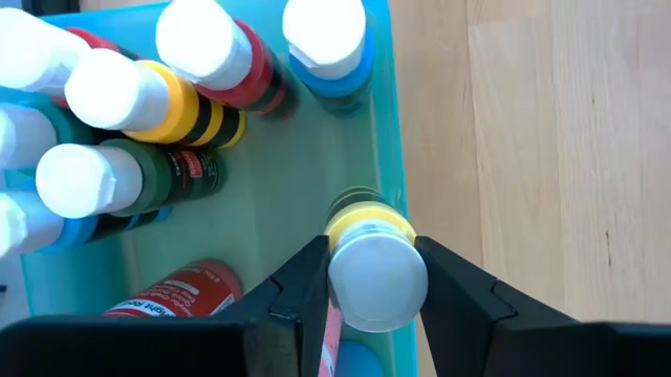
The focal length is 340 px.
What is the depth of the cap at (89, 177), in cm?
12.0
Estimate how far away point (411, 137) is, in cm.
20.6
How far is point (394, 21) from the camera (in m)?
0.201
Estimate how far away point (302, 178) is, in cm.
21.3
